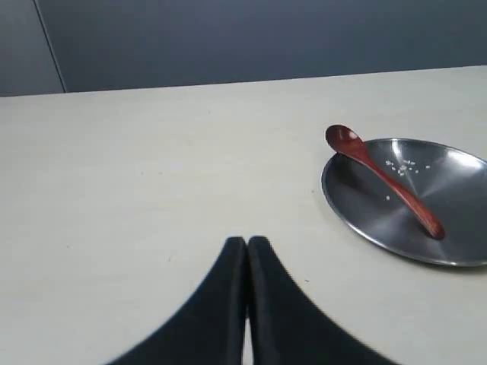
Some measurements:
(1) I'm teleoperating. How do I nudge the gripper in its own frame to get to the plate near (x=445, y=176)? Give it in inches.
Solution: 8.8 in right / 3.4 in down / 11.3 in forward
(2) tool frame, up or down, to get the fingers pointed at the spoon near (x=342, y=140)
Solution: down
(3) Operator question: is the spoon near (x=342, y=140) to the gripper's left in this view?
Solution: no
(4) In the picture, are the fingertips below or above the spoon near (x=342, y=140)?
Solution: below
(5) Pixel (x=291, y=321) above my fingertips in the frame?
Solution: no
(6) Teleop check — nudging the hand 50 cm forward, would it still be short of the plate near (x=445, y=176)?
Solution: no
